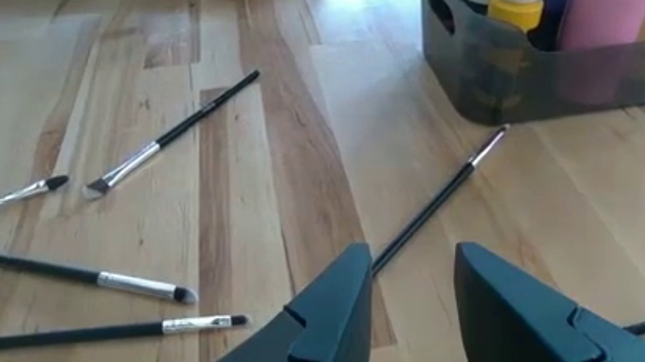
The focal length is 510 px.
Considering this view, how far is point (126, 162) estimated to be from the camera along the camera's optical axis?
0.326 metres

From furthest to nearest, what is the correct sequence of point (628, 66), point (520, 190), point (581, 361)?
point (628, 66), point (520, 190), point (581, 361)

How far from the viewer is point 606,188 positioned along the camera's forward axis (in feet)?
0.958

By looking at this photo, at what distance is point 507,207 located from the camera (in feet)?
0.939

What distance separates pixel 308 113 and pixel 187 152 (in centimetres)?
8.5

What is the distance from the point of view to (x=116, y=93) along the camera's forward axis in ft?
1.269

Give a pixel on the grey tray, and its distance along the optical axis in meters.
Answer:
[490,57], 0.304 meters

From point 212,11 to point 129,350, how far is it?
337 mm

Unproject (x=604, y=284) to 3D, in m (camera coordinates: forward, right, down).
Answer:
(0.245, 0.143, 0.053)

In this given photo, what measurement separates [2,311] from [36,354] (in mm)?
35

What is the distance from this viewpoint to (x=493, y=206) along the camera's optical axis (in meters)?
0.288

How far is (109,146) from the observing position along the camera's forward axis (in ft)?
1.127

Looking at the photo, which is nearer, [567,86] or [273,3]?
[567,86]

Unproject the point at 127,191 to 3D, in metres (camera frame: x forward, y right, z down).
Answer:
(0.312, -0.113, 0.006)

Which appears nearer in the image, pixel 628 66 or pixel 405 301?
pixel 405 301

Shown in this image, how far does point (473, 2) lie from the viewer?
33.1 centimetres

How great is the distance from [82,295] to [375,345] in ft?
0.476

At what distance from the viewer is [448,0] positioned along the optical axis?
322 millimetres
